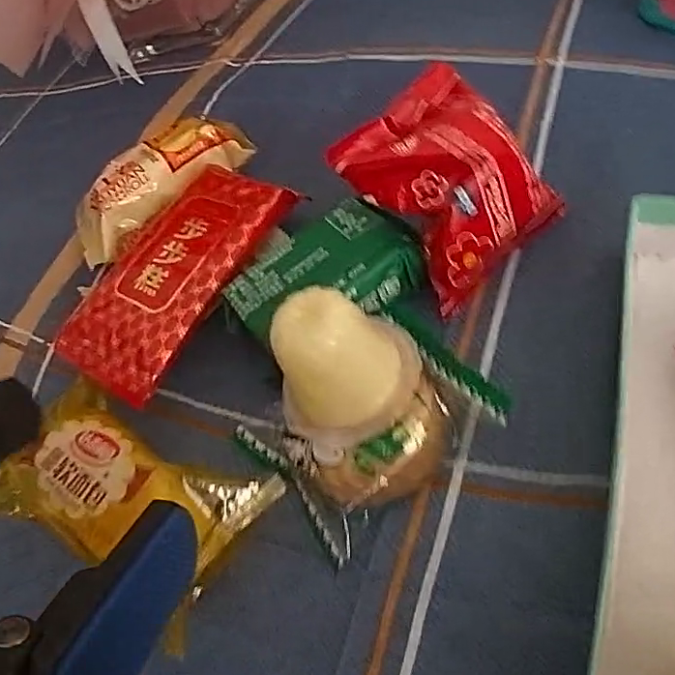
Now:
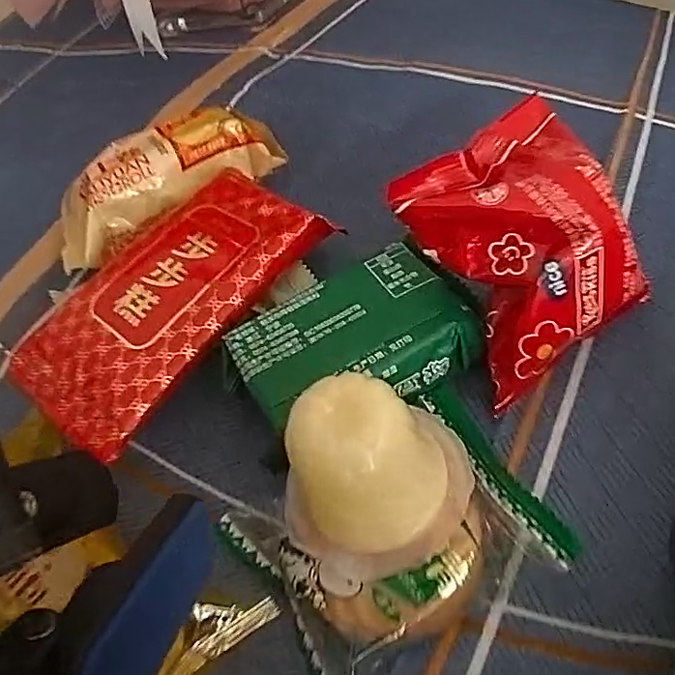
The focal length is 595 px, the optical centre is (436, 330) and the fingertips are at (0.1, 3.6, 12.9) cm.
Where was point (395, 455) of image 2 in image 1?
[353, 341]
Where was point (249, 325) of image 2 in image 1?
[241, 278]
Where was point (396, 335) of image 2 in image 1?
[353, 265]
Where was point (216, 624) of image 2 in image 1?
[237, 501]
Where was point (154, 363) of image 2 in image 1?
[171, 319]
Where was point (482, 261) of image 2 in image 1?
[408, 198]
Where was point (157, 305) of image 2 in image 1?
[167, 277]
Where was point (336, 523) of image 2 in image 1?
[318, 406]
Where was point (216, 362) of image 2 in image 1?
[220, 313]
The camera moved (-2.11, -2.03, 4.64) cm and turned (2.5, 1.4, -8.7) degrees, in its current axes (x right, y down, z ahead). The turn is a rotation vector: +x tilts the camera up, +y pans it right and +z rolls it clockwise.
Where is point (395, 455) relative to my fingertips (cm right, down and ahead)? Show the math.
In image 1: (353, 341)
Lens distortion: small
With the camera's turn undone = (353, 341) rotated by (-2.5, -1.4, 8.7) degrees = (335, 353)
Shift in y = 353 − 455 = -102 px
Pixels from centre = 353 − 330 = 23 px
Depth = (focal length × move down − pixels from centre × move ahead) / shift = (595 × (-2.03) − 23 × 4.64) / (-102) = (-1207.85 − 106.72) / (-102) = -1314.57 / (-102) = 12.9 cm
Right of the camera = (x − centre x) × depth / focal length = (395 − 436) × 12.9 / 595 = -0.9 cm
Down from the camera = (y − centre y) × depth / focal length = (455 − 330) × 12.9 / 595 = 2.7 cm
From the fingertips = (right, down, depth) − fingertips = (-0.9, 2.7, 12.9) − (0.1, 3.6, 12.9) = (-1.0, -0.9, 0.0) cm
Would closing now pinch that exact spot? yes
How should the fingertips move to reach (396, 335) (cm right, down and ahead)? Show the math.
In image 1: (353, 265)
Lens distortion: small
With the camera's turn undone = (353, 265) rotated by (-2.5, -1.4, 8.7) degrees = (347, 278)
Shift in y = 278 − 335 = -57 px
Pixels from centre = 278 − 330 = -52 px
Depth = (focal length × move down − pixels from centre × move ahead) / shift = (595 × (-2.03) − (-52) × 4.64) / (-57) = (-1207.85 − (-241.28)) / (-57) = -966.57 / (-57) = 17.0 cm
Right of the camera = (x − centre x) × depth / focal length = (396 − 436) × 17.0 / 595 = -1.1 cm
Down from the camera = (y − centre y) × depth / focal length = (335 − 330) × 17.0 / 595 = 0.1 cm
From the fingertips = (right, down, depth) − fingertips = (-1.1, 0.1, 17.0) − (0.1, 3.6, 12.9) = (-1.2, -3.5, 4.1) cm
Would closing now pinch that exact spot? no
